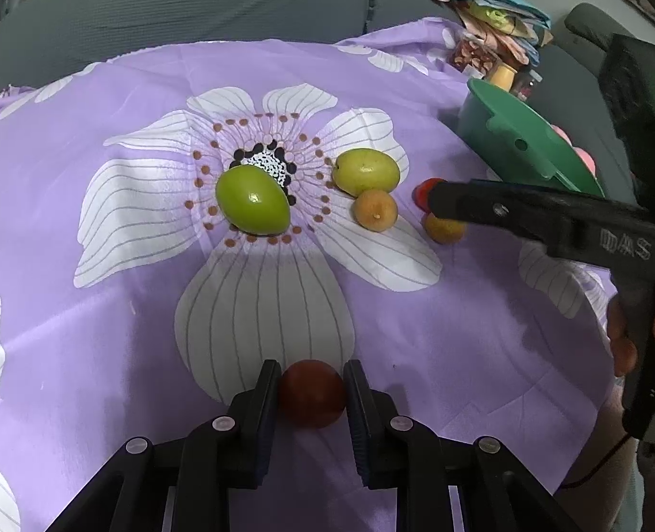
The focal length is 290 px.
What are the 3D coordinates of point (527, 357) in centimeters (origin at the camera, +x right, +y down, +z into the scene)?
(12.8, 5.4, 14.9)

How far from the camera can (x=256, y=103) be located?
195mm

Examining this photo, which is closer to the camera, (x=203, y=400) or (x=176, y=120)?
(x=203, y=400)

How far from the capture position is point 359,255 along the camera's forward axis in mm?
171

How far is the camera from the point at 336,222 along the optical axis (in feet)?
0.60

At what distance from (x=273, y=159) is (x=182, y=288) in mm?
106

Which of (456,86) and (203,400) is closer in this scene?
(203,400)

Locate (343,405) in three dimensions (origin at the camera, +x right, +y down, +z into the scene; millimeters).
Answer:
(6, 53, 104)

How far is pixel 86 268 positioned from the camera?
9.9 cm

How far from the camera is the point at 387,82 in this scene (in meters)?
0.35

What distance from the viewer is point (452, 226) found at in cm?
18.3

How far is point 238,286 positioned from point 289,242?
41mm

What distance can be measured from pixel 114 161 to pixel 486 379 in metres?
0.24

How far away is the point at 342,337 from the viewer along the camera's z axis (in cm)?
14.0

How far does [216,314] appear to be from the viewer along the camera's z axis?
0.12 metres

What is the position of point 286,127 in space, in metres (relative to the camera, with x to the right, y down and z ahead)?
(-0.027, -0.095, 0.186)

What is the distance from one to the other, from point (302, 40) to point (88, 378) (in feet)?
1.96

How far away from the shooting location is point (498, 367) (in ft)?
0.47

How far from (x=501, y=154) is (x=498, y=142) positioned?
0.035 ft

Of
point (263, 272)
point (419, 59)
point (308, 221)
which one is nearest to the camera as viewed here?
point (263, 272)

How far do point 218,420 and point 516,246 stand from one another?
225 millimetres

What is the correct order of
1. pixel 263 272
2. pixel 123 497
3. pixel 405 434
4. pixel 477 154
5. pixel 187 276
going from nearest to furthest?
pixel 123 497
pixel 405 434
pixel 187 276
pixel 263 272
pixel 477 154

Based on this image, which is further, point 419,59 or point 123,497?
point 419,59
